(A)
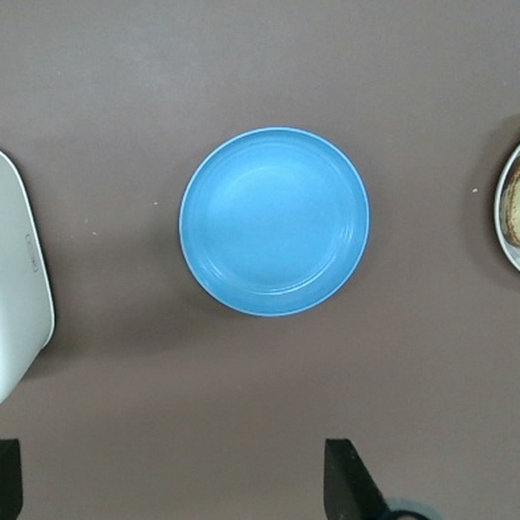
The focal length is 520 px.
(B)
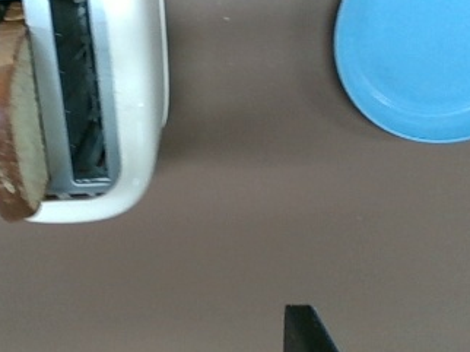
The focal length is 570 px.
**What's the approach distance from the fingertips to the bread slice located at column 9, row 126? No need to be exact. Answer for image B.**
14 centimeters

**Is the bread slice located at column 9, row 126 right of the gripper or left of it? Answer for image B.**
left

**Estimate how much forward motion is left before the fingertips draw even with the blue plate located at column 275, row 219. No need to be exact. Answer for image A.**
39 centimeters

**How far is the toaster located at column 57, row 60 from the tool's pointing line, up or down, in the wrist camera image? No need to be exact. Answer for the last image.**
up by 7 centimeters

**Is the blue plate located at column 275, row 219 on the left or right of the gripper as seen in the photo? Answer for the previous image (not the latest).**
right

